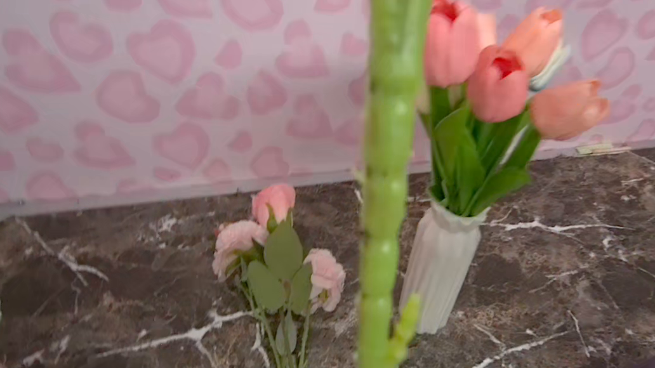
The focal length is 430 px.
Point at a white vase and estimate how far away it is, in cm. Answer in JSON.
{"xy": [447, 235], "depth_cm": 38.2}
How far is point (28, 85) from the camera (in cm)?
49.4
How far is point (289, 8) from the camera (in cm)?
50.5
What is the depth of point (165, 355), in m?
0.451
